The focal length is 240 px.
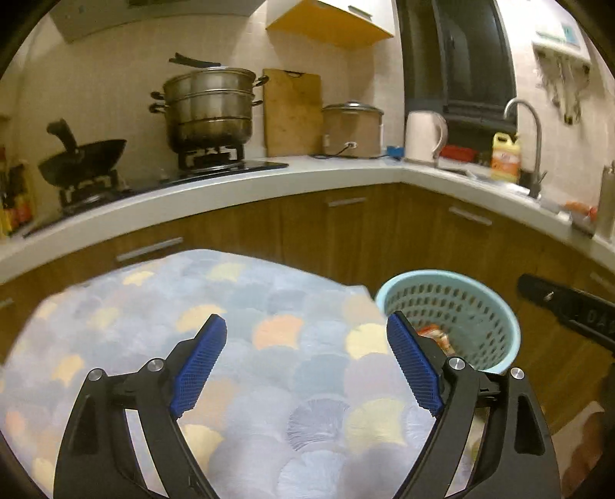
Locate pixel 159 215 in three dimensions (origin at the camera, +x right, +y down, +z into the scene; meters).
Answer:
(-0.269, -0.071, 0.366)

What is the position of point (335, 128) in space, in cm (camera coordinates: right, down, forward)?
(11.1, -50.5, 84.7)

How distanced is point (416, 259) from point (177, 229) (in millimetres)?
731

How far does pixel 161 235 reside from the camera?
388mm

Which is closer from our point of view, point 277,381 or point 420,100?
point 277,381

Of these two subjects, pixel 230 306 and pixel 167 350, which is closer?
pixel 167 350

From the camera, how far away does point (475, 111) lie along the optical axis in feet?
2.65

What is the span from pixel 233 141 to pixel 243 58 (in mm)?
562

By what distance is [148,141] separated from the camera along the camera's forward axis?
2.310 feet

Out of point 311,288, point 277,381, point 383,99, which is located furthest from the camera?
point 383,99

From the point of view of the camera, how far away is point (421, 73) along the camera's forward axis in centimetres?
100.5

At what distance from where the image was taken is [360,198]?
0.66 metres

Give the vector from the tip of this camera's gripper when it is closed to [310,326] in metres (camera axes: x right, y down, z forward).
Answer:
(0.004, 0.041, 0.110)

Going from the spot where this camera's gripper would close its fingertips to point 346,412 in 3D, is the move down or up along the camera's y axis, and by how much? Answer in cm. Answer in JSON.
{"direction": "down", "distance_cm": 9.0}

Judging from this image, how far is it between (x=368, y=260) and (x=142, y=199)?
68.7cm

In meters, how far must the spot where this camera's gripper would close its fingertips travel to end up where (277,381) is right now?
0.09

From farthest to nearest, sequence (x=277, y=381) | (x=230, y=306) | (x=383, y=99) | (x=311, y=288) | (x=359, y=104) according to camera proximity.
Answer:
1. (x=383, y=99)
2. (x=359, y=104)
3. (x=311, y=288)
4. (x=230, y=306)
5. (x=277, y=381)

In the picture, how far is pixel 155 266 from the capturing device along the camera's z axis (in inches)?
12.61

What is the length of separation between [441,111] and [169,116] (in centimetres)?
130.1

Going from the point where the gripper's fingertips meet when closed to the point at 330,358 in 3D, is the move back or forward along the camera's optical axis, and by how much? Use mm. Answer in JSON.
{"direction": "forward", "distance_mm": 73}

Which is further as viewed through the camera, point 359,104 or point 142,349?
point 359,104

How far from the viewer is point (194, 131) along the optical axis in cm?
52.7

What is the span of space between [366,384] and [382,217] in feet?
2.14

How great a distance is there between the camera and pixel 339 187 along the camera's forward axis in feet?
1.93

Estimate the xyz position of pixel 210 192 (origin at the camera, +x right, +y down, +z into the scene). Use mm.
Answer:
(-183, -117, 410)

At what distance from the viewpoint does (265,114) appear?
2.993ft

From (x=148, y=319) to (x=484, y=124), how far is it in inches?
55.88
